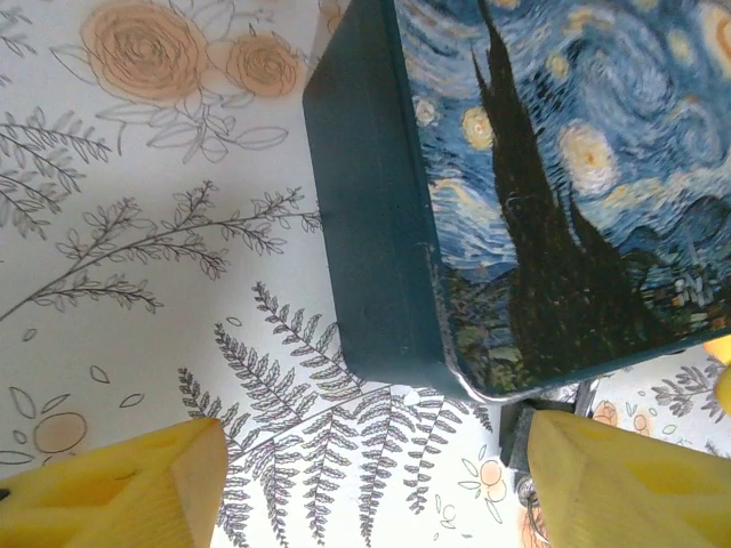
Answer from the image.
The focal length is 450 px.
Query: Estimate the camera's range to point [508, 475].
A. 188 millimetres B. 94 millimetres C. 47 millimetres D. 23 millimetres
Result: A. 188 millimetres
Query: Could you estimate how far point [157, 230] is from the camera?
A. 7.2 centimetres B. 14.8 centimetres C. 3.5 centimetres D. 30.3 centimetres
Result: B. 14.8 centimetres
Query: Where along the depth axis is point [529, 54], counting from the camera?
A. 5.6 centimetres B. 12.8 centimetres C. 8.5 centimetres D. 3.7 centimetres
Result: B. 12.8 centimetres
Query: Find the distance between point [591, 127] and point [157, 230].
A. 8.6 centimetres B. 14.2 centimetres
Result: B. 14.2 centimetres
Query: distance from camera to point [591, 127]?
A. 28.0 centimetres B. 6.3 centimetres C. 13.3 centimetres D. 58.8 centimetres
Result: C. 13.3 centimetres
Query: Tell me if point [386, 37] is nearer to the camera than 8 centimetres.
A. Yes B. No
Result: B. No
